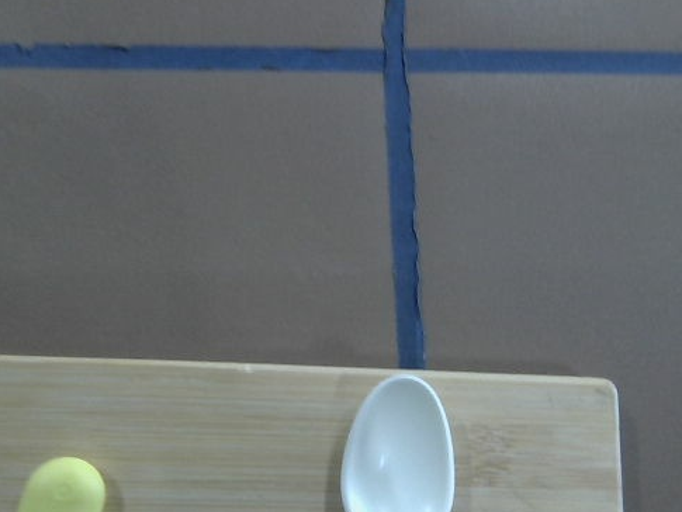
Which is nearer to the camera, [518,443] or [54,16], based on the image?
[518,443]

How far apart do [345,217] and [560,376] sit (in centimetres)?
9.3

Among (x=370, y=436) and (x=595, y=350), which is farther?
(x=595, y=350)

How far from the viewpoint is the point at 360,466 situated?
194 mm

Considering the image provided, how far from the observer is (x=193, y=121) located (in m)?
0.236

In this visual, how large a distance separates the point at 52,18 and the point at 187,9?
0.049 m

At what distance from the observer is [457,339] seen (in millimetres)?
226

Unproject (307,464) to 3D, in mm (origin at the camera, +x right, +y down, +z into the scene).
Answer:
(-10, 64, 200)

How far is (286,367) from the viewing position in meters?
0.207

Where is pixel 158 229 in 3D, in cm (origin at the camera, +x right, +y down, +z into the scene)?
(-6.3, -0.9, 22.6)

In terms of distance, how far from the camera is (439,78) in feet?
0.814

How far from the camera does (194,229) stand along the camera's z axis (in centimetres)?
22.7

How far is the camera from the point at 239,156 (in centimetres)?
23.4

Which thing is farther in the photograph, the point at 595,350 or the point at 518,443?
the point at 595,350

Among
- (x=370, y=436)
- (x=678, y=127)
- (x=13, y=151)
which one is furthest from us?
(x=678, y=127)

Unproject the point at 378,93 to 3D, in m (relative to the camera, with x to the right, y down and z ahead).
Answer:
(0.014, -0.060, 0.244)

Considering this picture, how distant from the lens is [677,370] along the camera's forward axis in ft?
0.761

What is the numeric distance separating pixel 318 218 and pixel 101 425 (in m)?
0.098

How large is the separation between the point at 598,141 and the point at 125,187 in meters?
0.174

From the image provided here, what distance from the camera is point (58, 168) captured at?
0.747 ft

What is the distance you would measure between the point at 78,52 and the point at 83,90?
0.015m

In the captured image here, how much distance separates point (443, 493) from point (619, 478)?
0.196 feet

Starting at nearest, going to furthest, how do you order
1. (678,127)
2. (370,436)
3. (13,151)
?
(370,436)
(13,151)
(678,127)
